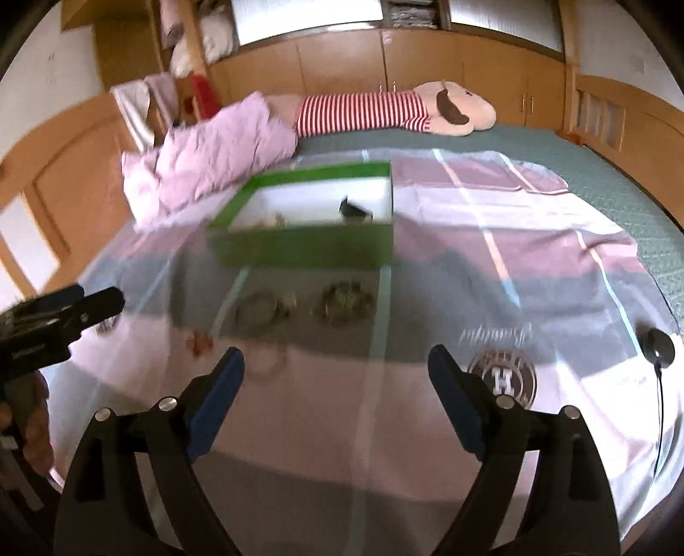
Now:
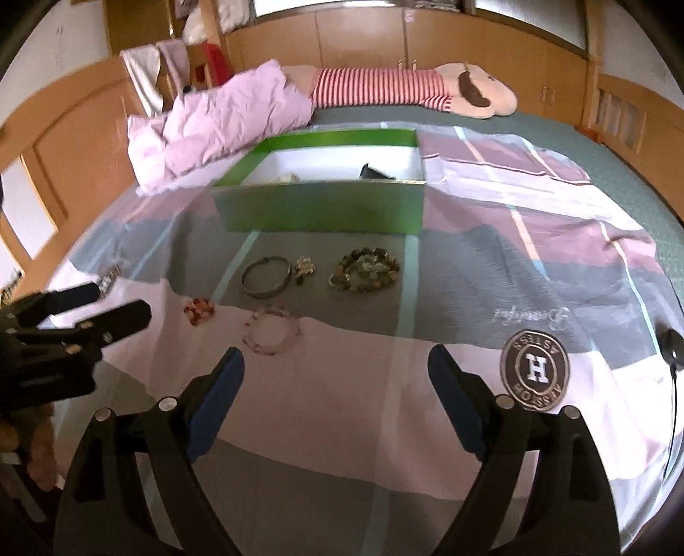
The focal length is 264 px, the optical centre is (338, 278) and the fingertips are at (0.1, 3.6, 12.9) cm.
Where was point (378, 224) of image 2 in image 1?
[353, 259]
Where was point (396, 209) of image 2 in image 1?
[369, 245]
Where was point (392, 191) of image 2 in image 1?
[364, 230]
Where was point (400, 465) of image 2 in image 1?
[374, 473]
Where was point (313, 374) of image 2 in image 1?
[298, 396]
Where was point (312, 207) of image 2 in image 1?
[294, 246]
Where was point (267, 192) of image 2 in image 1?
[254, 235]
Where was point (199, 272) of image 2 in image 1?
[197, 306]
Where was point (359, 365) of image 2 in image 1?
[337, 387]
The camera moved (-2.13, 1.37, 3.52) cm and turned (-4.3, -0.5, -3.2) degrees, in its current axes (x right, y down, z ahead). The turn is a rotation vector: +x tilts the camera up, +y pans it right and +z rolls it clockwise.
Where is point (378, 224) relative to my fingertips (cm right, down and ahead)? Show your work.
Same point in image 1: (353, 259)
Lens distortion: small
Without the rotation = (353, 259) rotated by (4.3, 0.5, 3.2) degrees = (357, 240)
Shift in x = 357 − 378 = -21 px
Pixels from centre = 357 − 338 = 19 px
Depth = (focal length × move right − pixels from centre × move ahead) / shift = (264 × (-2.13) − 19 × 3.52) / (-21) = (-562.32 − 66.88) / (-21) = -629.2 / (-21) = 30.0 cm
Right of the camera ≈ 4.7 cm
Down from the camera ≈ -6.3 cm
Offset = (right, down, depth) − fingertips = (4.7, -6.3, 30.0) − (0.1, 3.6, 12.9) = (4.6, -9.9, 17.1) cm
Is that point where the fingertips would close? no
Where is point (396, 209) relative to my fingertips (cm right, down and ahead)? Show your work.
Same point in image 1: (369, 245)
Lens distortion: too large to triangulate
Depth ≈ 28.0 cm
Right of the camera ≈ 6.5 cm
Down from the camera ≈ -7.6 cm
Offset = (right, down, depth) − fingertips = (6.5, -7.6, 28.0) − (0.1, 3.6, 12.9) = (6.4, -11.2, 15.1) cm
Is that point where the fingertips would close? no
